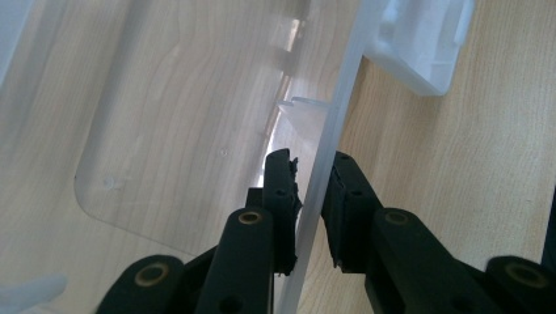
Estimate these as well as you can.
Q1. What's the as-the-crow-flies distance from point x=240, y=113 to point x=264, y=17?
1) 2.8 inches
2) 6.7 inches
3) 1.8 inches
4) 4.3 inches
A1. 1

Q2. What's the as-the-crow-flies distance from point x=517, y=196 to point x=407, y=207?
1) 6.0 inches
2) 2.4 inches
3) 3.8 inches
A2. 2

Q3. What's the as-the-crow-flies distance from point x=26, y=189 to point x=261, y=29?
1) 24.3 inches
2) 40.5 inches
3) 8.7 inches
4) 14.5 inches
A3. 3

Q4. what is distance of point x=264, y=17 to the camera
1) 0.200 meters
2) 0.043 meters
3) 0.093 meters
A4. 1

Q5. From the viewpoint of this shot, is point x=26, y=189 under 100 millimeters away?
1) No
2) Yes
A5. 1

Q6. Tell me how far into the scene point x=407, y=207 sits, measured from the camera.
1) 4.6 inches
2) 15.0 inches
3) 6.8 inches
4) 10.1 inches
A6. 3

